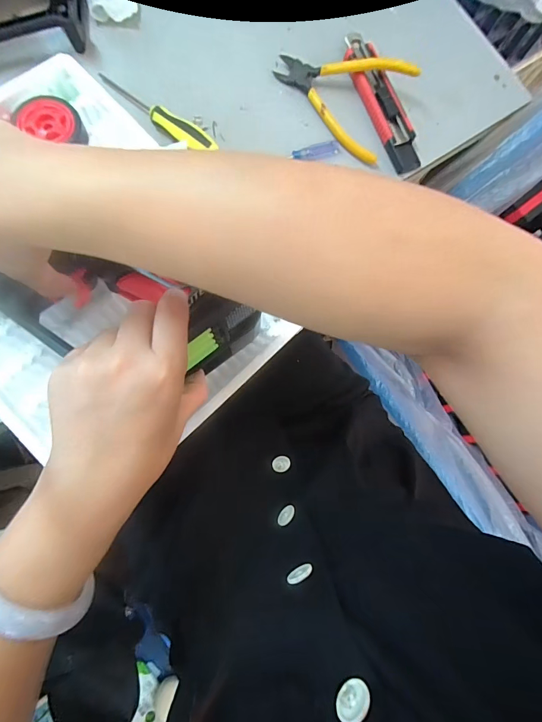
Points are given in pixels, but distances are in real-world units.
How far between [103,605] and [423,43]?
2.829ft

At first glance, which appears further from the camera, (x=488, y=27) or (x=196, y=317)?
(x=488, y=27)

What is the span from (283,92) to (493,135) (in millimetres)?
276

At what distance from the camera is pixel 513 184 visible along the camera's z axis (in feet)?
1.424

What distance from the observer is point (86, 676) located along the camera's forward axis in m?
0.499

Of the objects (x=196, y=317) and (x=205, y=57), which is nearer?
(x=196, y=317)

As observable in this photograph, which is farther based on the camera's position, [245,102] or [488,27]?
[488,27]

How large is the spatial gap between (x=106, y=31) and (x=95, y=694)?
2.715 ft

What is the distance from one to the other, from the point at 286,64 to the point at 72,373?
0.419m

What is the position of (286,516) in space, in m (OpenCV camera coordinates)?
(0.013, 0.124, 0.287)

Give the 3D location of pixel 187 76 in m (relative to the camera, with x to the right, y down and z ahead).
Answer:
(-0.093, -0.318, 0.400)

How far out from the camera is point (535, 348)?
12.3 cm

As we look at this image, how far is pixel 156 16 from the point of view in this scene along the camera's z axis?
403 millimetres

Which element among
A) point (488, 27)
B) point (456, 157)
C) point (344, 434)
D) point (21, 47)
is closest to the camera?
point (344, 434)

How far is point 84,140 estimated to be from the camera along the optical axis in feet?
1.086

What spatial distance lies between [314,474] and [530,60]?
105.5 cm

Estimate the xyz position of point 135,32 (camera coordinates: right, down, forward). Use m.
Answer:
(-0.151, -0.366, 0.400)

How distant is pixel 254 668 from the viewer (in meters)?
0.191

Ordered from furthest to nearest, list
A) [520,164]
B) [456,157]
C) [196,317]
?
[456,157] → [520,164] → [196,317]

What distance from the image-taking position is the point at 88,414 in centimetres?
18.9

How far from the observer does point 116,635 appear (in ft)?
1.712

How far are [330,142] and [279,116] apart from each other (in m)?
0.064

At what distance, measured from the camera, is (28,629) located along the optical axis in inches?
7.25
